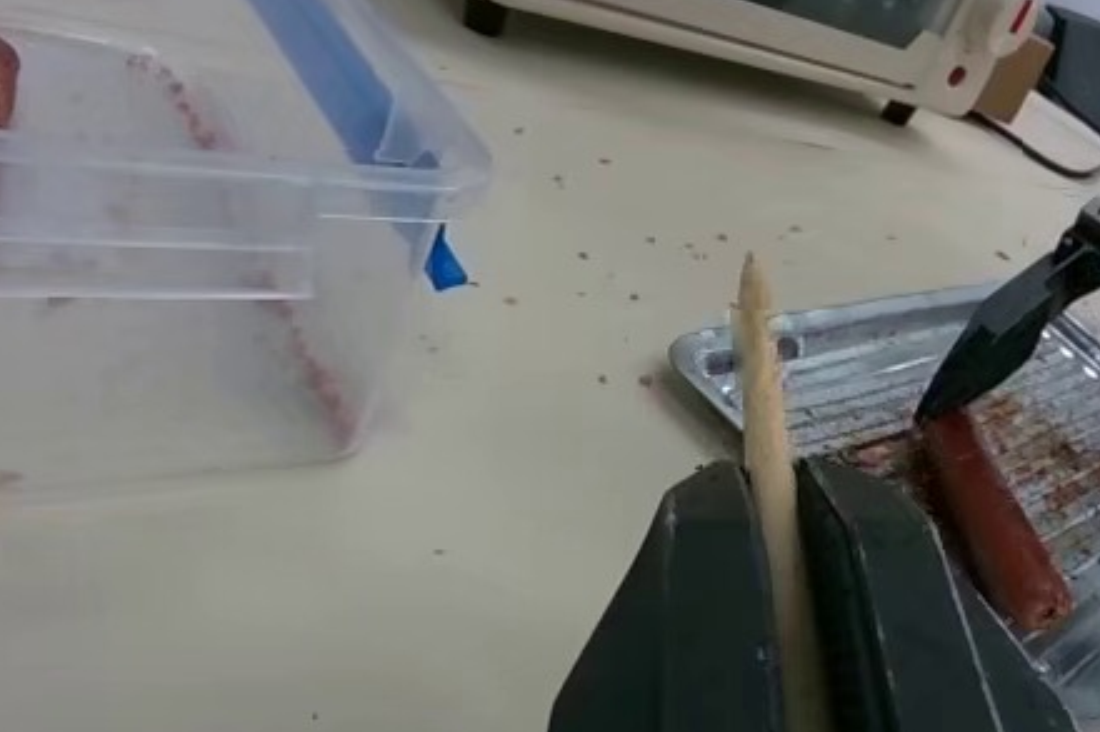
Suppose the picture is rotated 270 degrees clockwise. Is the sausage then in the bottom or top half?
[A] bottom
[B] top
=> B
To tow the sausage further from the centre of the photo, which side of it should the rope be tied to, left or right?
[A] left
[B] right
=> B
